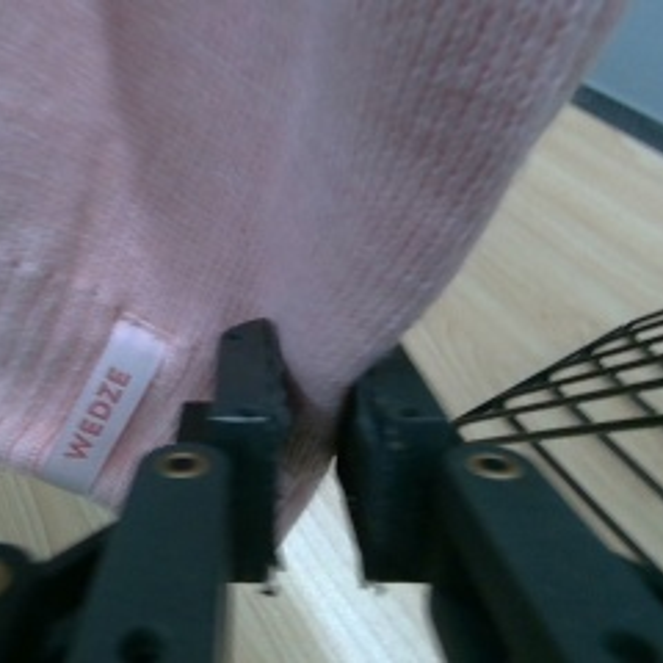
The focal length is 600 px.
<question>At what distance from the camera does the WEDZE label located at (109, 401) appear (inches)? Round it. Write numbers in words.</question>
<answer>Five inches.</answer>
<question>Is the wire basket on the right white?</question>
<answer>No, the wire mesh on the right is black.</answer>
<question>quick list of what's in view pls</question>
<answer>gripper jaws, knit fabric, label, wire mesh, wood-look floor</answer>
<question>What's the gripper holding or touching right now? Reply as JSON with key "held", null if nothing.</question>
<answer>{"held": "pink knit fabric"}</answer>
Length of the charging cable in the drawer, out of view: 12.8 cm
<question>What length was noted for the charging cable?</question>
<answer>The charging cable's length is given as 12.8 cm.</answer>
